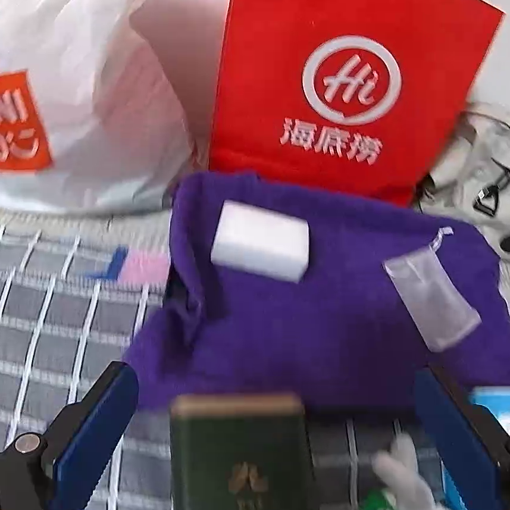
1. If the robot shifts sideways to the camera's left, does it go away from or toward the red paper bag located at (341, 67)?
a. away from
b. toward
a.
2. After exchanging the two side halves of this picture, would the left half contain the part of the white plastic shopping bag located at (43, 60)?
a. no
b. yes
a.
